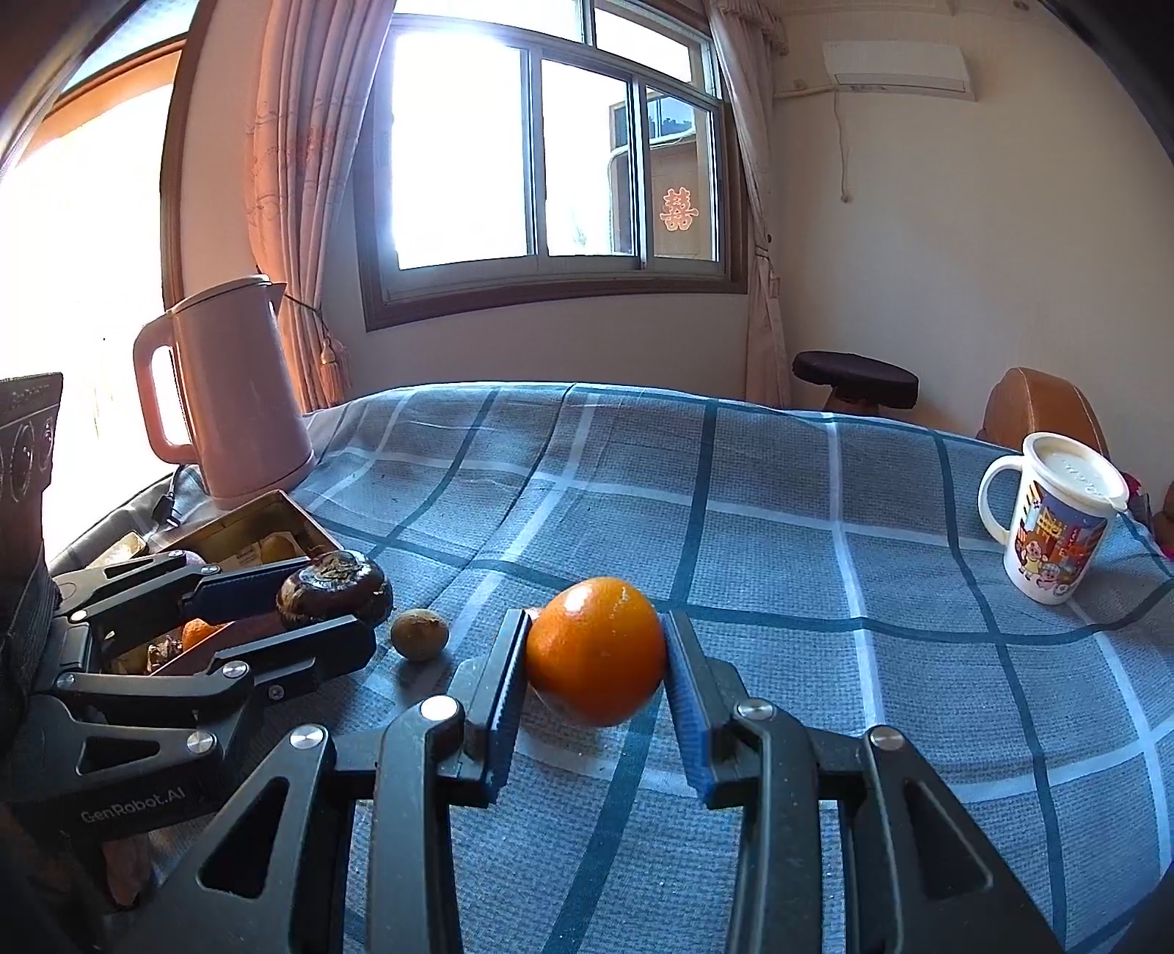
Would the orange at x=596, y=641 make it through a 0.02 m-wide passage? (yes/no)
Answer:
no
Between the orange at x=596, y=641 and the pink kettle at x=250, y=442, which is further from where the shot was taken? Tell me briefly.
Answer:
The pink kettle, I'd say.
